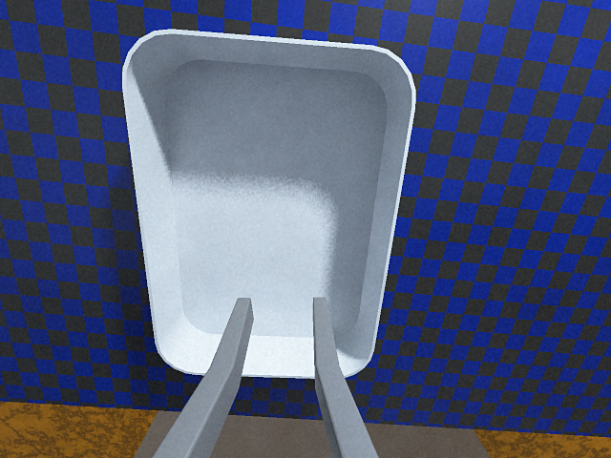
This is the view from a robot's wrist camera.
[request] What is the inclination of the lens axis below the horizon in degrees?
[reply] 72
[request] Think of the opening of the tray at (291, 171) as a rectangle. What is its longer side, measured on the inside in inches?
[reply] 6.8
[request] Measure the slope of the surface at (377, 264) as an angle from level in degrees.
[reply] 90
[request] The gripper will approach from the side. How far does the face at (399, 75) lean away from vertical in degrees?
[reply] 0
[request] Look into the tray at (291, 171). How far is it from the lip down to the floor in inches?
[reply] 1.4
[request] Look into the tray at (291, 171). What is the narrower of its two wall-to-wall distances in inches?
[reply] 4.9
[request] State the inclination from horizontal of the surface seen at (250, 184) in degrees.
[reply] 0
